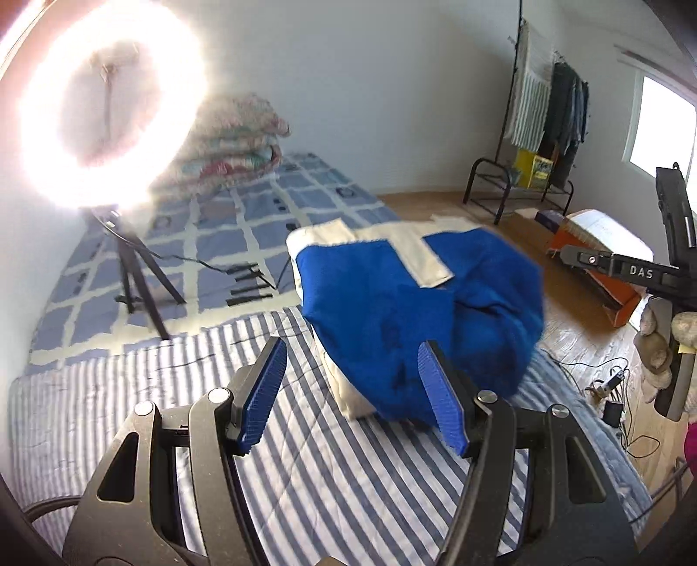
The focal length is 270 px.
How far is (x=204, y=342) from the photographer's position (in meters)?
0.352

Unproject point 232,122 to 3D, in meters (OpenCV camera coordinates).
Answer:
(-0.338, -0.445, 0.642)

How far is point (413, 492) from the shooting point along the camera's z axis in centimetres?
21.7

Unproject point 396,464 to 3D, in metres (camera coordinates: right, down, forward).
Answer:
(0.054, 0.214, 0.245)

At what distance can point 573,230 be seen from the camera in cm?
125.9

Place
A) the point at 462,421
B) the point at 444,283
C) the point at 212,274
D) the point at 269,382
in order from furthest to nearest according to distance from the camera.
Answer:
the point at 212,274 → the point at 444,283 → the point at 269,382 → the point at 462,421

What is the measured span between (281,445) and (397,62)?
1.768 m

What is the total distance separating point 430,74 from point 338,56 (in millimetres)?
662

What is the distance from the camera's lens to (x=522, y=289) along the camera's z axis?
1.074 feet

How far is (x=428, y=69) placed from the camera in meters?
1.296

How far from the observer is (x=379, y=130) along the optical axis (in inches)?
57.96

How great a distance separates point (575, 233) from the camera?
1243 mm

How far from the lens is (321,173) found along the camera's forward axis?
1.015 meters

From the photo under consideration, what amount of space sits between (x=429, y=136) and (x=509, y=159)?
3.035ft

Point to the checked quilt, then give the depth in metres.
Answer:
[261, 204], 0.749 metres

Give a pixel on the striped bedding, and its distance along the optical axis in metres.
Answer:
(130, 392), 0.260 metres

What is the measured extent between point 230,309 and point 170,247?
0.275 meters

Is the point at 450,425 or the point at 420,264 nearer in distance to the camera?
the point at 450,425

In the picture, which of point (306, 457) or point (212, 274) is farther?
point (212, 274)
